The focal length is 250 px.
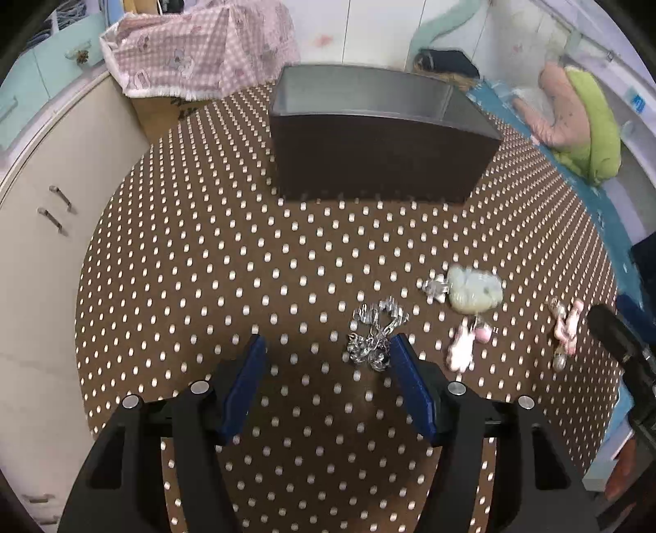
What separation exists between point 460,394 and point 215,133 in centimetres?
28.3

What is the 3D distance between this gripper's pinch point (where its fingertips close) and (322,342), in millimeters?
4

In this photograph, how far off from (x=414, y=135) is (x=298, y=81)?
0.378 feet

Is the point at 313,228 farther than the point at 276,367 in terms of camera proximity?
Yes

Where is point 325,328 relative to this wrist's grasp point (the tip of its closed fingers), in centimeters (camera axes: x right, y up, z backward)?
(-0.2, 0.6, -0.4)

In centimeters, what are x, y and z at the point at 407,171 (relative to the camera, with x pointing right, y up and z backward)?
(5.0, 6.7, -14.9)

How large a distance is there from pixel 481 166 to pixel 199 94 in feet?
2.615

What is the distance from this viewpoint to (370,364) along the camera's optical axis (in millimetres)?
127

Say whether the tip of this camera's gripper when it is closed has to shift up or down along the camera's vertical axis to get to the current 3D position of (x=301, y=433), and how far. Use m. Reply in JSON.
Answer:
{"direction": "down", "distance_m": 0.045}

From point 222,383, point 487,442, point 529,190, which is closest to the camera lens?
point 222,383

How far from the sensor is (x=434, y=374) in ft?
0.275

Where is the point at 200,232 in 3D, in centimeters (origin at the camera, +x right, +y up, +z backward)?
(-8.9, 3.0, -15.8)

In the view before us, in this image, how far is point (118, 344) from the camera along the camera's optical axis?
0.120 meters

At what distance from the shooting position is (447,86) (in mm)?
159

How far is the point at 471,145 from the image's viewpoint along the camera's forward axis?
0.125m

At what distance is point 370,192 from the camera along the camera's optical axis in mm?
167

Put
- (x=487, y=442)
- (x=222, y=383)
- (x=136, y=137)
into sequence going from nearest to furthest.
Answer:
1. (x=222, y=383)
2. (x=487, y=442)
3. (x=136, y=137)

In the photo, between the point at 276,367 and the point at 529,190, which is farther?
the point at 529,190

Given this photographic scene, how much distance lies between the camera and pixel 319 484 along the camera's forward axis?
9.8cm

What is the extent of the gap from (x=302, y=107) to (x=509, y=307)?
0.231 meters

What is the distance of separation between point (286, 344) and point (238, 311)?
0.111 feet

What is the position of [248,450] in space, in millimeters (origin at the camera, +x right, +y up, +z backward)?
(-42, -90, -104)

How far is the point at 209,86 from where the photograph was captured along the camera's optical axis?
0.539 meters

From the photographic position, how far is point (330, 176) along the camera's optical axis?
0.152 m

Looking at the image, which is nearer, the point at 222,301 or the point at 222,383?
the point at 222,383

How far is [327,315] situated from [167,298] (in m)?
0.102

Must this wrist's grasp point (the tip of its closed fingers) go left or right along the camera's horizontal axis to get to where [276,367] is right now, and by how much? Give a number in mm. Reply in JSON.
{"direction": "left", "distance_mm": 27}
